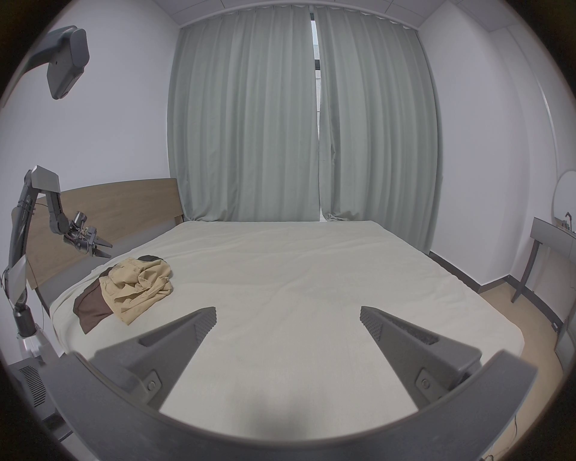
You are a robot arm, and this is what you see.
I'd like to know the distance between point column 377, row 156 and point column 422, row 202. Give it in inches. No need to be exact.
27 inches

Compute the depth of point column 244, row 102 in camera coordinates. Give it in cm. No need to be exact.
114 centimetres

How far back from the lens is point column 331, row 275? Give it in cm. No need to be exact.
61 centimetres

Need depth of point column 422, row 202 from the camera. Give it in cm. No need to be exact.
128 centimetres

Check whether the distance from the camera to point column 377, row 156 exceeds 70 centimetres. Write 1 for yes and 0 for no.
1

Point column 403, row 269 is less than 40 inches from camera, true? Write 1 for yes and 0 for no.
1

